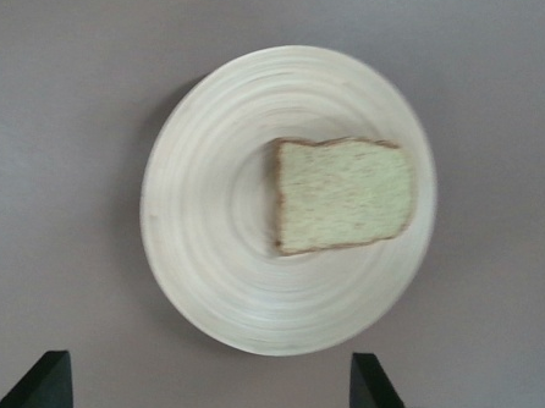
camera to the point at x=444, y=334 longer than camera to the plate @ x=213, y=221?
Yes.

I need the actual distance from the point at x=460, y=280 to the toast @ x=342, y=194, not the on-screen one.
~21.8cm.

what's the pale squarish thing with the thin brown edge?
It's a slice of bread.

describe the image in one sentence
A slice of bread sits on a pale plate with swirling rings, on a plain grey surface, with two dark gripper tips at the bottom edge.

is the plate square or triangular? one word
Round

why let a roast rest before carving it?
Resting helps the meat hold on to its juices when it's cut.

